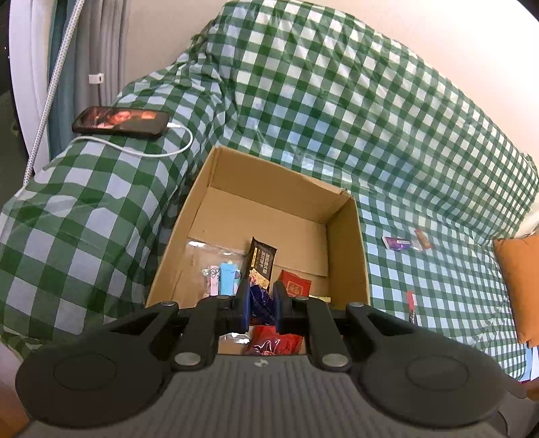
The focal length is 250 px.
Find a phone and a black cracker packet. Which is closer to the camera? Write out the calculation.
Phone: pixel (141, 123), depth ≈ 33.2 cm
Black cracker packet: pixel (257, 268), depth ≈ 38.8 cm
Comparison: 33.2 < 38.8
Answer: phone
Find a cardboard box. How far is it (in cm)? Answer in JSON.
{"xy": [242, 196], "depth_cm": 50.0}
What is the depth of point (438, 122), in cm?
56.7
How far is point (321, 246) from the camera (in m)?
0.489
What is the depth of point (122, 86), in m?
0.747
